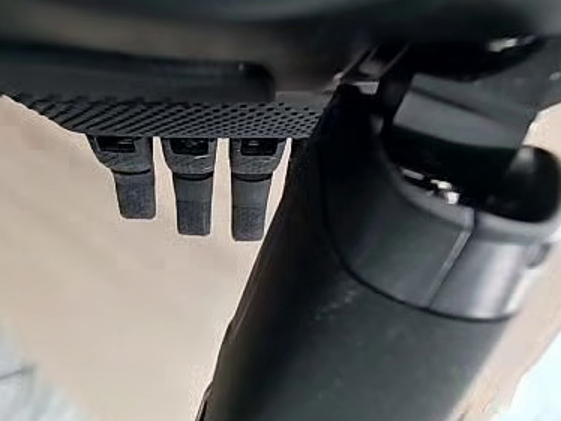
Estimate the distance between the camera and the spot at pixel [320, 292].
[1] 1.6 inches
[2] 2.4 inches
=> 2
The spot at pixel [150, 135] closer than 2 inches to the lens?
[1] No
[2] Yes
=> 1
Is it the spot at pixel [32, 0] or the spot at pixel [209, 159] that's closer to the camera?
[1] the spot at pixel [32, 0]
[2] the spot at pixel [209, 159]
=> 1
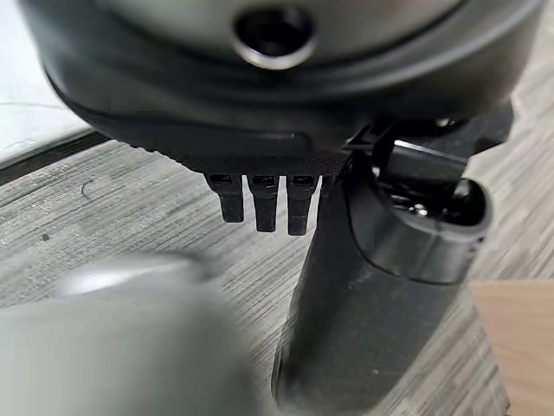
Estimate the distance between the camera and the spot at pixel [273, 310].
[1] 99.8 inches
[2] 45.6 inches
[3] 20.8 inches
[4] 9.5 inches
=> 3
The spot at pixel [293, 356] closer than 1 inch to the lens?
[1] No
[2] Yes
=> 1
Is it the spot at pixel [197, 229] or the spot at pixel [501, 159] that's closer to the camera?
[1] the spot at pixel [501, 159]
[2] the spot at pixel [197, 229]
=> 2
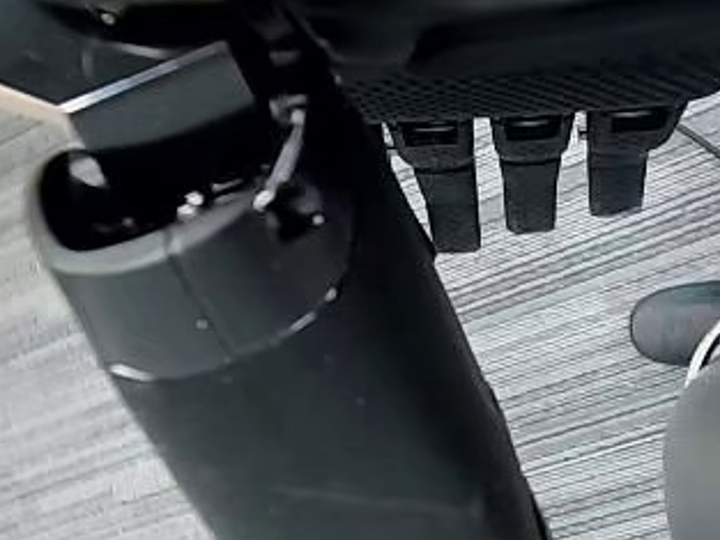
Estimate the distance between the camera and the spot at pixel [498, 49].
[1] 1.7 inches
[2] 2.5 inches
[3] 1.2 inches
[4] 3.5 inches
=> 2
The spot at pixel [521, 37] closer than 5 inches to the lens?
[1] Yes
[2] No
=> 1
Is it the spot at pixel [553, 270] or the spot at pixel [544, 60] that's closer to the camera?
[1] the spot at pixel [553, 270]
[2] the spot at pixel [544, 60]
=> 2
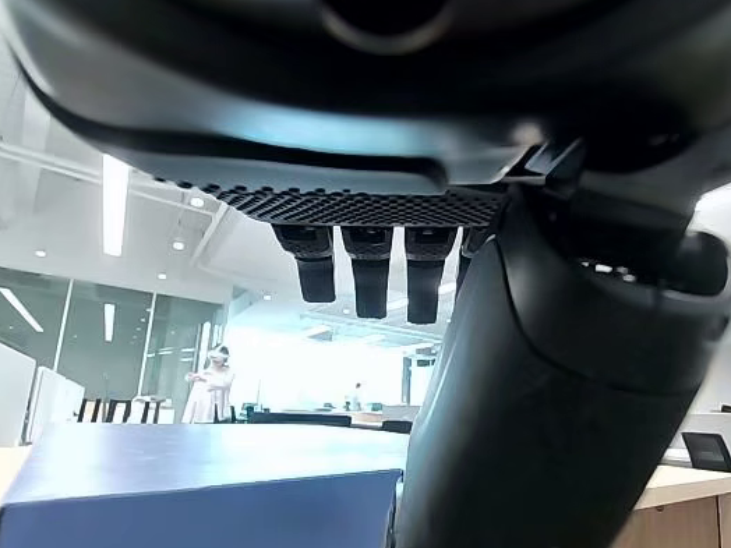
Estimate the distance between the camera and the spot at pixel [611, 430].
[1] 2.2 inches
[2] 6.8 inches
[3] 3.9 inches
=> 1
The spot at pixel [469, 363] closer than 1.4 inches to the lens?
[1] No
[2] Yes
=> 1
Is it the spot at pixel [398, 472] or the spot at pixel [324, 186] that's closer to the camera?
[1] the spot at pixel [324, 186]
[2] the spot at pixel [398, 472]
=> 1
